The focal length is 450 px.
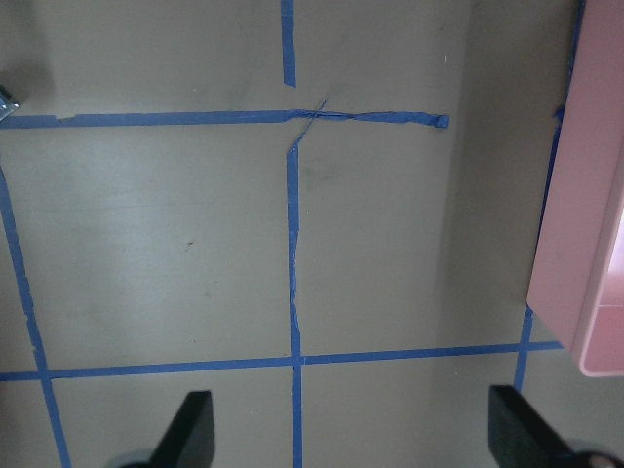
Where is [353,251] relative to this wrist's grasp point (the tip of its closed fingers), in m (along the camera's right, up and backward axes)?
(0.025, 0.044, -0.255)

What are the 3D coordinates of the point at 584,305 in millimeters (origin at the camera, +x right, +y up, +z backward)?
(212, -55, -353)

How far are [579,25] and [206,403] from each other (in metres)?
0.408

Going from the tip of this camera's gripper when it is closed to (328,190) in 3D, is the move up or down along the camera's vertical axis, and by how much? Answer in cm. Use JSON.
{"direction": "up", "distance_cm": 9.7}

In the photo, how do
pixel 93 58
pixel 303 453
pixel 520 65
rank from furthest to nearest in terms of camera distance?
pixel 303 453 > pixel 520 65 > pixel 93 58

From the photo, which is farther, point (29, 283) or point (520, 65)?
point (29, 283)

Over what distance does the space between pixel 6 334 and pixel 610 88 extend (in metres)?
0.547

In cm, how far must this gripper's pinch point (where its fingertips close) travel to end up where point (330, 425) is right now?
34.3

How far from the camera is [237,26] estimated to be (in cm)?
35.2

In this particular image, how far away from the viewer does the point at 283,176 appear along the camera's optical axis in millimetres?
390

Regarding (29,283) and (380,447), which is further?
(380,447)

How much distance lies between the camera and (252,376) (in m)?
0.448

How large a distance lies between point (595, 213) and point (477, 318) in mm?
153

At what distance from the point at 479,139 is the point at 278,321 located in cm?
24.5

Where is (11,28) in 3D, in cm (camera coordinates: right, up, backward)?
(-22.9, 15.7, -34.0)

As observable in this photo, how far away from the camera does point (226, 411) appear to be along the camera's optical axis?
18.04 inches

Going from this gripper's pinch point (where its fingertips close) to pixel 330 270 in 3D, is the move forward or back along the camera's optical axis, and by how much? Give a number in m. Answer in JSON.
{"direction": "forward", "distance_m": 0.259}

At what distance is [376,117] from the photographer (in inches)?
14.99

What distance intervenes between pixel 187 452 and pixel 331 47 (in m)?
0.324

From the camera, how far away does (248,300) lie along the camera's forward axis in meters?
0.423

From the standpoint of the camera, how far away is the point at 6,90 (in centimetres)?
35.2

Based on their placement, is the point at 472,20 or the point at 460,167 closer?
the point at 472,20

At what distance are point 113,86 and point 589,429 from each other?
591 mm

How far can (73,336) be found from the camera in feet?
1.381

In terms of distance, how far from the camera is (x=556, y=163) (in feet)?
1.314

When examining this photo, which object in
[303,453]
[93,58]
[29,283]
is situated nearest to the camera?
[93,58]

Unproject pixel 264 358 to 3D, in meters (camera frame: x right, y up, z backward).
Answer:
(-0.047, -0.120, -0.443)
